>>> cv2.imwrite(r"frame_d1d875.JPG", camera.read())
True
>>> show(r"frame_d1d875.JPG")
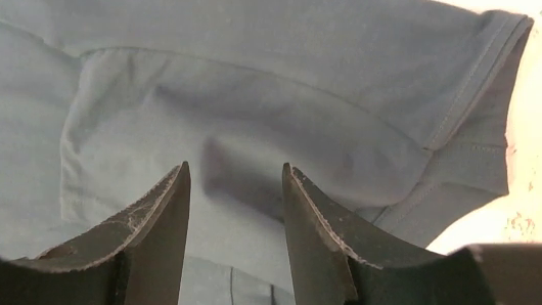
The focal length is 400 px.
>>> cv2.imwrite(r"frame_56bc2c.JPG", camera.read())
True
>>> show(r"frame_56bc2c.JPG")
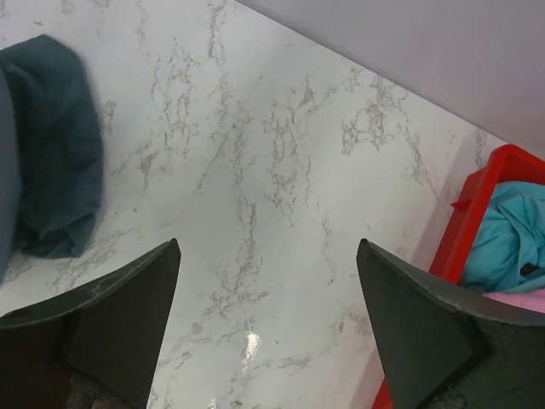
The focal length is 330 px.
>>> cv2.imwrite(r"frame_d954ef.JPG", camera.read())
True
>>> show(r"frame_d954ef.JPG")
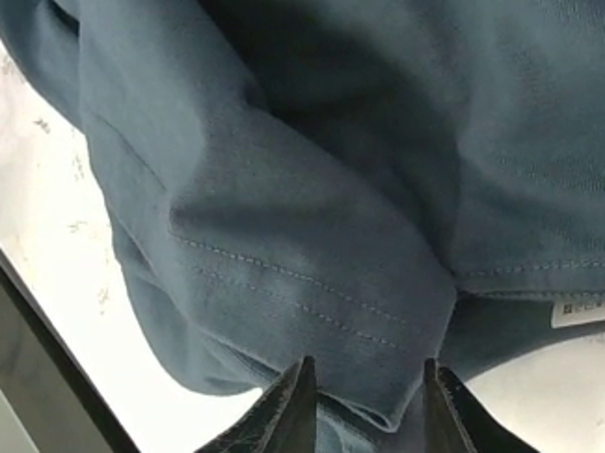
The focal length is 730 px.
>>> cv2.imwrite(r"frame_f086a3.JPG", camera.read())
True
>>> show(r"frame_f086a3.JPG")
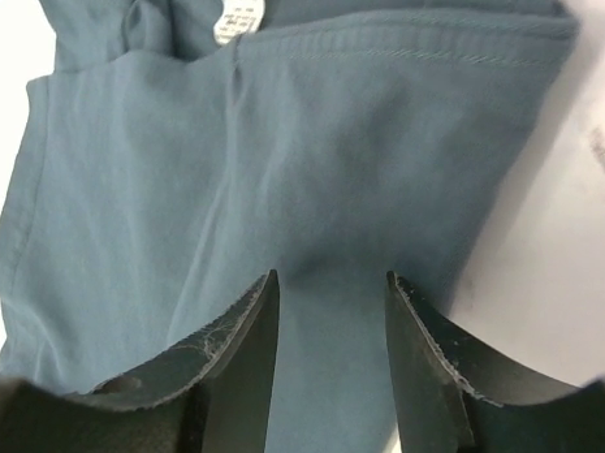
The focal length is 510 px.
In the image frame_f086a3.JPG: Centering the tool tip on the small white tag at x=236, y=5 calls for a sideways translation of 3 cm to the left.
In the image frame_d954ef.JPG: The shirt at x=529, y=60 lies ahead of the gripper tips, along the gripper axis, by 5 cm.
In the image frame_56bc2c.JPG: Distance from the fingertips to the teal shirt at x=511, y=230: 37 cm.
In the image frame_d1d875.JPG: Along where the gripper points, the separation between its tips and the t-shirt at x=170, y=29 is 12 cm.
